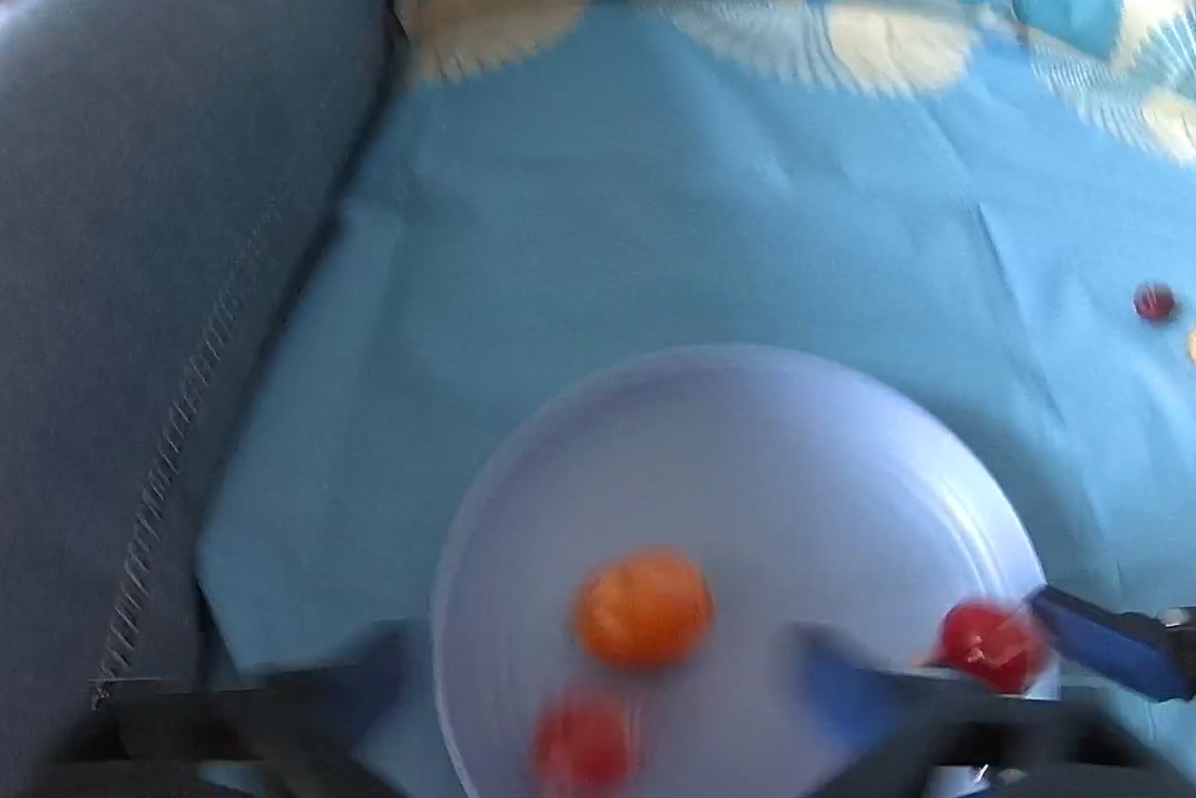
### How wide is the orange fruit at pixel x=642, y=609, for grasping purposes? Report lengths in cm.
4.2

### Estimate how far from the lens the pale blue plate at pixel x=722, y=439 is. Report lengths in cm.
24.2

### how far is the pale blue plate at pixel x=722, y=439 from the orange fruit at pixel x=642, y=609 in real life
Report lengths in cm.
7.5

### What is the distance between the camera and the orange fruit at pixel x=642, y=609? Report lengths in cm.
19.3

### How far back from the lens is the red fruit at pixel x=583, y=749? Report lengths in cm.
17.1

